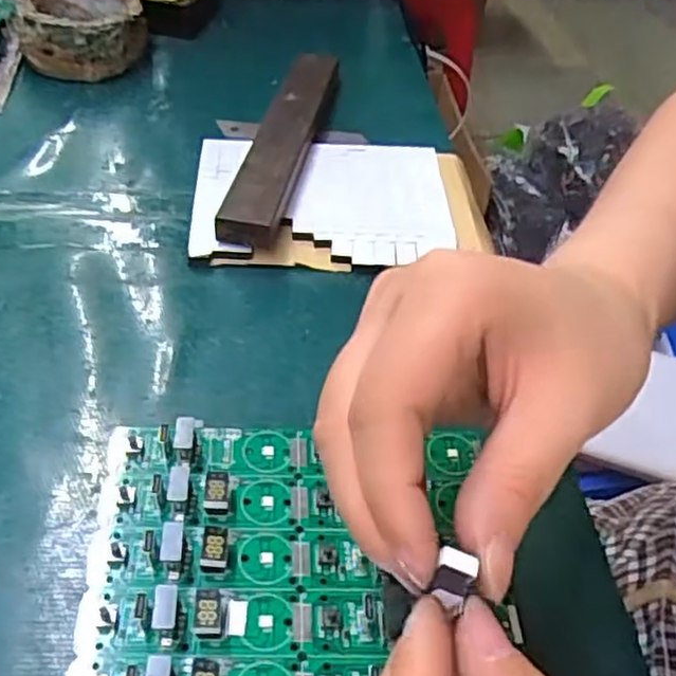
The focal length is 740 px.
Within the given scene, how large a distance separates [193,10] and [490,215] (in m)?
0.726

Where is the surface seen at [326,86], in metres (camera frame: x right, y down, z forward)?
(-0.008, -0.164, 0.491)

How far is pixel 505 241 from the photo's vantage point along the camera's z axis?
3.869 ft

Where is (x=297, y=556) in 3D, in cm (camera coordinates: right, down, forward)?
(-1.3, 7.3, 24.4)

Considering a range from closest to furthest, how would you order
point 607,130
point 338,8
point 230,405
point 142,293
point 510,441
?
point 510,441 → point 230,405 → point 142,293 → point 338,8 → point 607,130

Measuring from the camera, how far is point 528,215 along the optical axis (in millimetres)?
1192

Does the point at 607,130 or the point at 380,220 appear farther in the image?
the point at 607,130

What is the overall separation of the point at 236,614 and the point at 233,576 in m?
0.013

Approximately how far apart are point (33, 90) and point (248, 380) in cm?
29.0

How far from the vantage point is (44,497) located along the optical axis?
0.281 metres

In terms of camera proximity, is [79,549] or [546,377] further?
[79,549]

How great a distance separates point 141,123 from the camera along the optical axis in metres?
0.470

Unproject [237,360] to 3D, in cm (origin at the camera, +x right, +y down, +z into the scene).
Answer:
(-4.7, 1.1, 34.3)

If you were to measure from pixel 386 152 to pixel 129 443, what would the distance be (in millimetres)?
270

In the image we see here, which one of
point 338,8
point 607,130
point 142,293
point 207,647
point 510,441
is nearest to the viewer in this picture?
point 510,441

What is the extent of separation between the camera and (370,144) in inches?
18.31

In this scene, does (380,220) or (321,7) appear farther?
(321,7)

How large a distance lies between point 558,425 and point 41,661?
0.605 feet

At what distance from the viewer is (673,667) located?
0.969 feet

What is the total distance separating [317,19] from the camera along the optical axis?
60.6cm

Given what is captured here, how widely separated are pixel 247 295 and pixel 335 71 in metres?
0.222

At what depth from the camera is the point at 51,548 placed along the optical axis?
26.8 centimetres

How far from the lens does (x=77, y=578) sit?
26.2 centimetres
